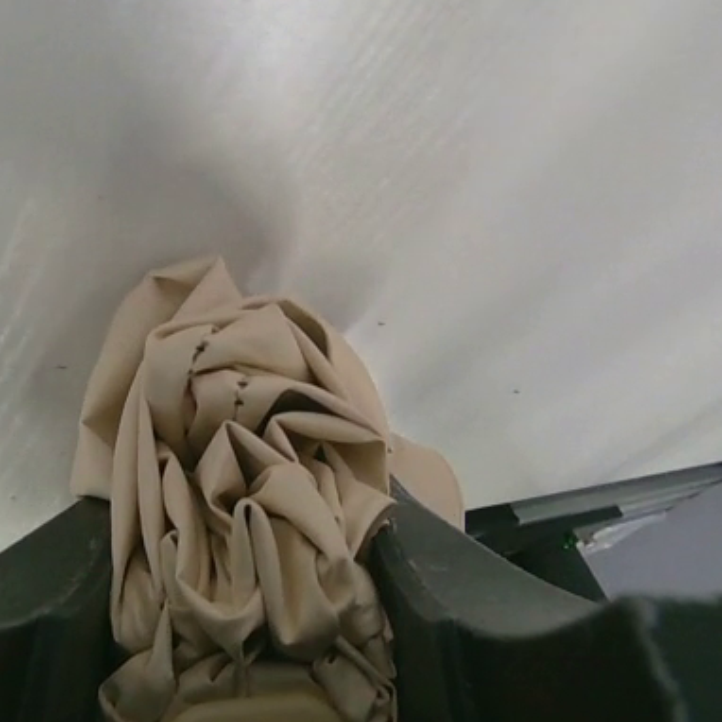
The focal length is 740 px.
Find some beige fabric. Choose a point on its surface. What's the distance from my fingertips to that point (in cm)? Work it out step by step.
Where the fingertips would meet: at (249, 441), depth ≈ 14.9 cm
Beige fabric: at (233, 443), depth ≈ 10.0 cm
Forward = object depth - fingertip depth = 10.0 - 14.9 = -4.9 cm
Right of the fingertips ≈ -0.2 cm
Down from the fingertips ≈ -0.6 cm
Straight-line distance = √(forward² + right² + down²) = √((-4.9)² + (-0.2)² + (-0.6)²) = 4.9 cm
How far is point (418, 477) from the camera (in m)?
0.150
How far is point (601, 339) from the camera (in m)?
0.252
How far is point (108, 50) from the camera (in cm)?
9.3
